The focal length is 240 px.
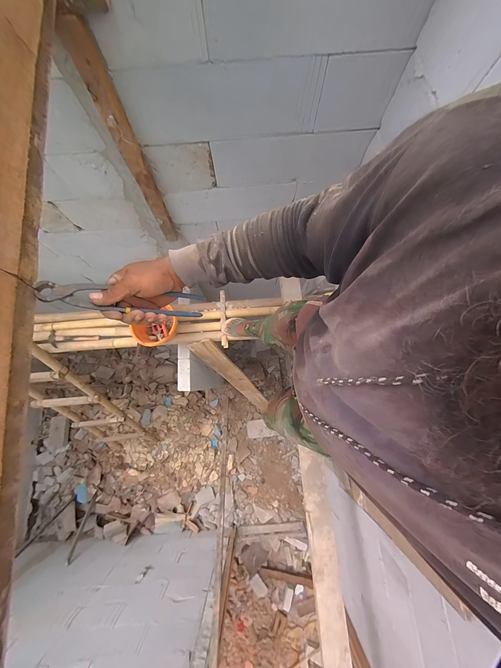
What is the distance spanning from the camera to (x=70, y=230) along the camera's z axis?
124.5 cm

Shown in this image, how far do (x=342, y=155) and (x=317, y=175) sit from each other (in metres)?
0.111

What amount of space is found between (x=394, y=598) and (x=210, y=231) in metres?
1.858

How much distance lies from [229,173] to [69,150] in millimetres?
562

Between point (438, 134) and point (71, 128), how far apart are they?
106.5 centimetres

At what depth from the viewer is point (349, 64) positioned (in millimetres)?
700

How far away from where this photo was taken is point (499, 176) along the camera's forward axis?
13.6 centimetres

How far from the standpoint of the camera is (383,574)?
108.7 centimetres

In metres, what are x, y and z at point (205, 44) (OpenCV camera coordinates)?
(-0.114, -0.732, 0.619)

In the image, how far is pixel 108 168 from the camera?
0.916m

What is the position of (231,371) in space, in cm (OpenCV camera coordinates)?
(-14.8, 28.8, 186.3)

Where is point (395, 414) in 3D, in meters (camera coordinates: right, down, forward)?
(0.122, 0.067, 0.205)

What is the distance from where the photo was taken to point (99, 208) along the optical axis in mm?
1115

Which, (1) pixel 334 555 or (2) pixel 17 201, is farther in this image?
(1) pixel 334 555

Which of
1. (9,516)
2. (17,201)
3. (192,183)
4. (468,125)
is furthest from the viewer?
(192,183)

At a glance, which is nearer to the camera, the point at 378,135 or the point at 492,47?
the point at 492,47

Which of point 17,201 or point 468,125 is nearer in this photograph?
point 468,125

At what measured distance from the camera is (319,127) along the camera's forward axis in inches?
33.41

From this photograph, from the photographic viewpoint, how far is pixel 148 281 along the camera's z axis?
0.381 m

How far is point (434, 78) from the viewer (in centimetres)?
57.6

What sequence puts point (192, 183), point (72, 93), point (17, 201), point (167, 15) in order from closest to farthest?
point (17, 201) → point (167, 15) → point (72, 93) → point (192, 183)

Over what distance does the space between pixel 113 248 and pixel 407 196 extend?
158.9cm

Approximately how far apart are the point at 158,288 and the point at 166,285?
1.5 centimetres
